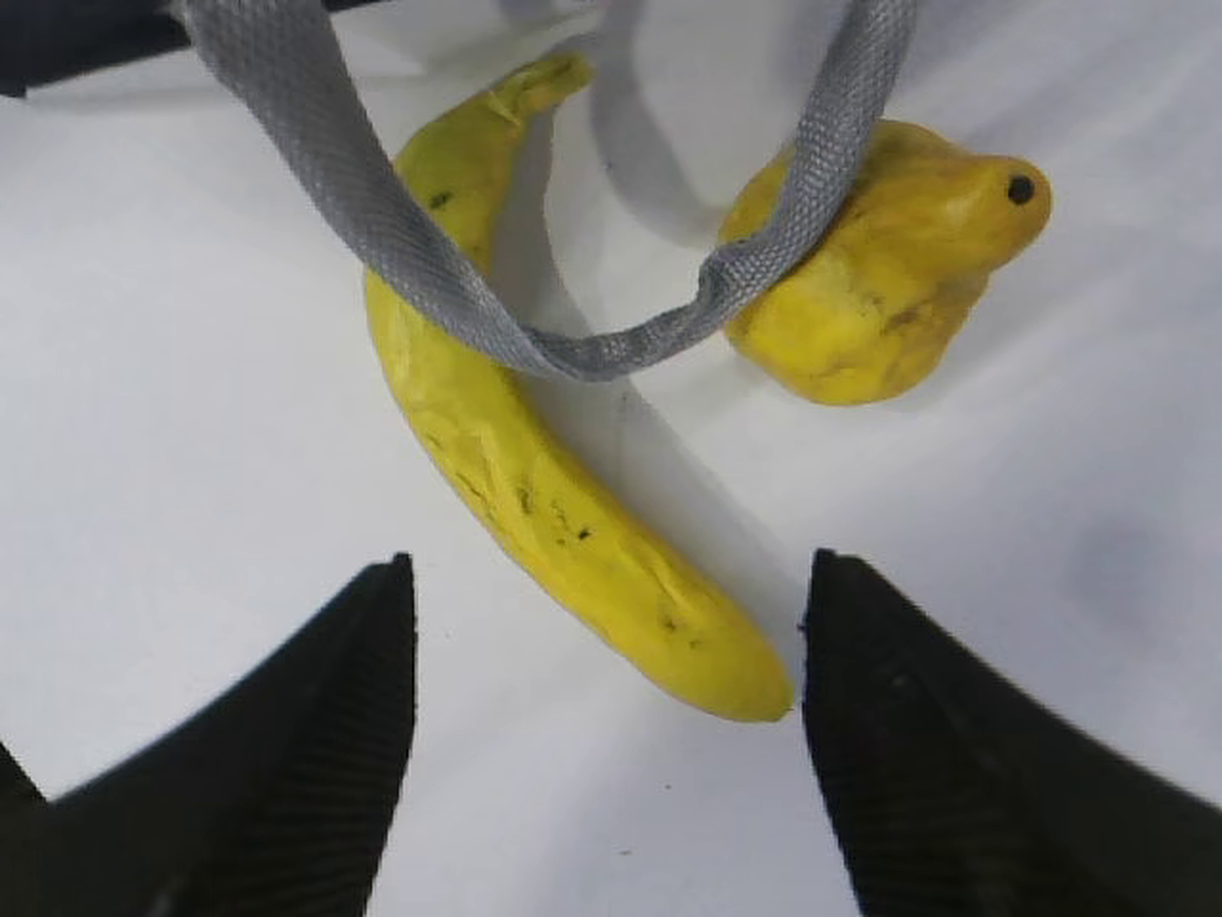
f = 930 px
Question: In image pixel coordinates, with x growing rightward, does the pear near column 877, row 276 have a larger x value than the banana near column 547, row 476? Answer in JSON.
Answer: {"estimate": "yes"}

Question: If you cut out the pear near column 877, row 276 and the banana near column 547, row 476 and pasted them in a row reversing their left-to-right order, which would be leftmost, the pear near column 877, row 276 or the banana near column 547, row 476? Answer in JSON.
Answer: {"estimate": "the pear"}

